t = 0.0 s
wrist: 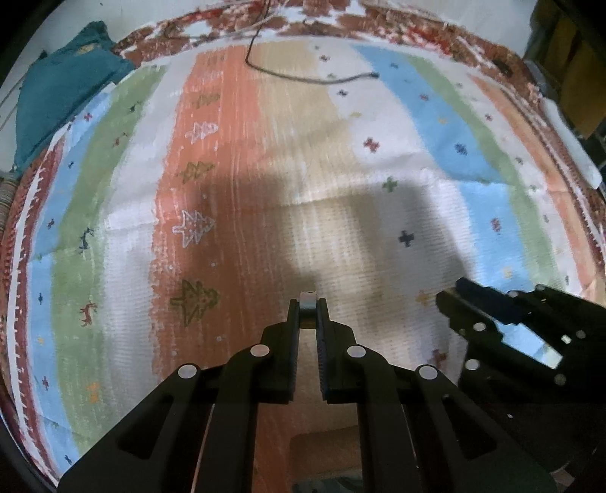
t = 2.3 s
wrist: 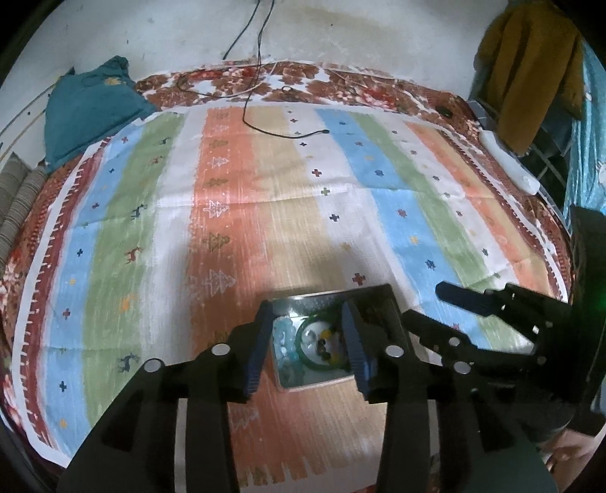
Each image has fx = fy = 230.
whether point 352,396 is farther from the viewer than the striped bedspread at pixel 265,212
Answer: no
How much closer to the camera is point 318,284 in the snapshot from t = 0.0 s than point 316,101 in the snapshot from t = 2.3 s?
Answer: 0.473 m
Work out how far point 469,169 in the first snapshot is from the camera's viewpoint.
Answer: 0.232 m
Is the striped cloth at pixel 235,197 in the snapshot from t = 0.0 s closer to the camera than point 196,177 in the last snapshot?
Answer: yes
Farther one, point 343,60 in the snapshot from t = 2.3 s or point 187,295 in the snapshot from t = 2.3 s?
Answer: point 343,60 in the snapshot from t = 2.3 s
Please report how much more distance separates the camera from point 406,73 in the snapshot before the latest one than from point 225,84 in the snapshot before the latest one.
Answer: 0.054 m
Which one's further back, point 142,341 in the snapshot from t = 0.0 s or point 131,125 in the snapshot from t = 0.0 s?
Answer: point 131,125 in the snapshot from t = 0.0 s
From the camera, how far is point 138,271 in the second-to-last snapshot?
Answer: 0.168 m
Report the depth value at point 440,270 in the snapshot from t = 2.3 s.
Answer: 0.350 m
